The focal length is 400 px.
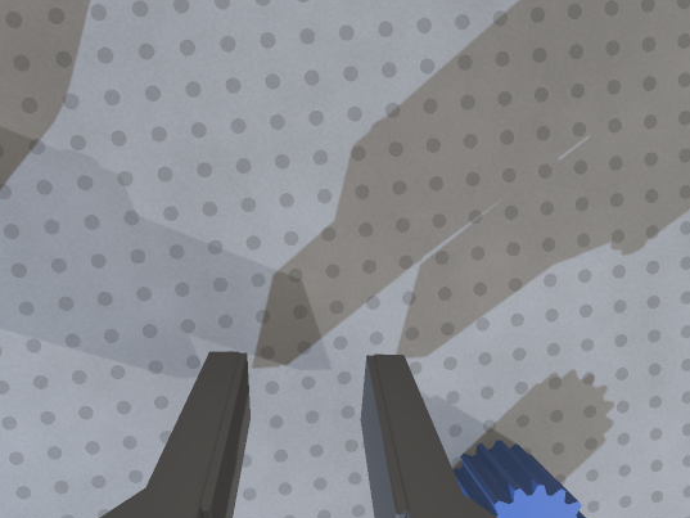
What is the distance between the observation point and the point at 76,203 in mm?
94

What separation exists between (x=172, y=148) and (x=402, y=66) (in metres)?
0.061

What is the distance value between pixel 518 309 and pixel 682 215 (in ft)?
0.170

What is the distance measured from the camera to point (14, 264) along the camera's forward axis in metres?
0.094

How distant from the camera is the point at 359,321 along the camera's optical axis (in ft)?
0.357

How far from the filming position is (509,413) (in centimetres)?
11.9

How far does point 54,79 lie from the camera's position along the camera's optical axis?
9.0cm

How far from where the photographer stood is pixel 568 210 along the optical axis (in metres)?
0.114

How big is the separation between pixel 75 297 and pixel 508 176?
0.381 ft

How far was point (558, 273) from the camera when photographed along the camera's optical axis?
116 millimetres

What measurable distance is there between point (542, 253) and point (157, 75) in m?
0.110

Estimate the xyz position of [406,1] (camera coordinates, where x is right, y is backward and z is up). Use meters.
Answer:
(0.015, -0.101, 0.064)

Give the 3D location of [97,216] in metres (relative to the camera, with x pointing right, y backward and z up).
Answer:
(-0.062, -0.095, 0.011)

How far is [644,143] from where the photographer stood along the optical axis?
11.5 centimetres
